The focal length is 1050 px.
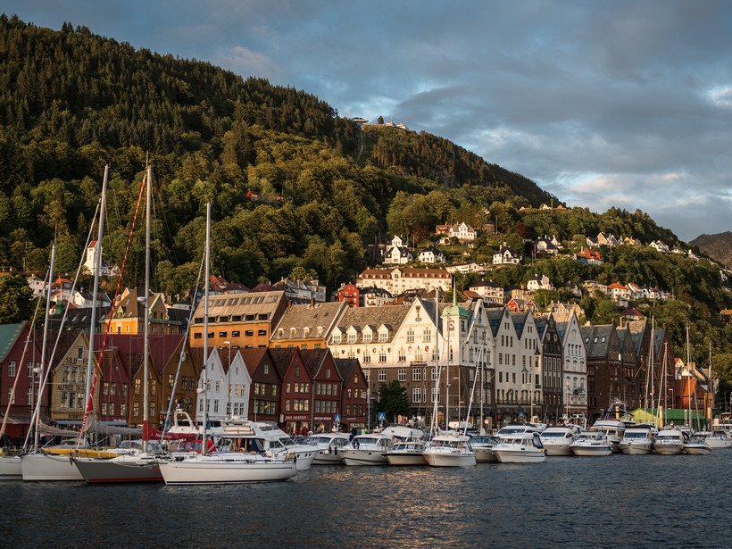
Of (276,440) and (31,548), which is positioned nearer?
(31,548)

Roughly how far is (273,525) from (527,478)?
111ft

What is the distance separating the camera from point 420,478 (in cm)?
7529

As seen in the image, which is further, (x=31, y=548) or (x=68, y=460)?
(x=68, y=460)

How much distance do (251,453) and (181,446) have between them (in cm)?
536

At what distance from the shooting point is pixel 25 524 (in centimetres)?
4647

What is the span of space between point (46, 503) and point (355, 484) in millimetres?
22705

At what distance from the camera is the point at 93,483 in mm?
64407

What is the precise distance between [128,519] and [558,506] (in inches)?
943

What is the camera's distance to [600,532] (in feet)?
160

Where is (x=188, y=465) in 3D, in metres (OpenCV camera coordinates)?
(-10.76, 11.60, 63.69)

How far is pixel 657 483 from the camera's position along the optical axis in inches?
2988

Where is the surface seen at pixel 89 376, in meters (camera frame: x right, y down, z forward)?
(-18.55, 6.84, 70.31)

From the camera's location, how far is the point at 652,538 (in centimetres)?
4709

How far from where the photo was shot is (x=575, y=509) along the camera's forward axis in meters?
57.8

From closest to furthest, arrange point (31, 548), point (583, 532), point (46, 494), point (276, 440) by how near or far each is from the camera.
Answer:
1. point (31, 548)
2. point (583, 532)
3. point (46, 494)
4. point (276, 440)

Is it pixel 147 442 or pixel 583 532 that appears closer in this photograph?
pixel 583 532

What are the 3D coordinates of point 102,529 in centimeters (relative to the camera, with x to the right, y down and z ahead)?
(-1144, 1108, 4545)

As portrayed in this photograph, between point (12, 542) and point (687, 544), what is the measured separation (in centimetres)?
2819

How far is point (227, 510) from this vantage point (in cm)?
5317

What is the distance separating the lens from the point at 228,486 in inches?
2572

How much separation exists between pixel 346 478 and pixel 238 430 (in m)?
8.68

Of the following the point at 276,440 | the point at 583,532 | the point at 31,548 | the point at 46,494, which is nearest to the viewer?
the point at 31,548
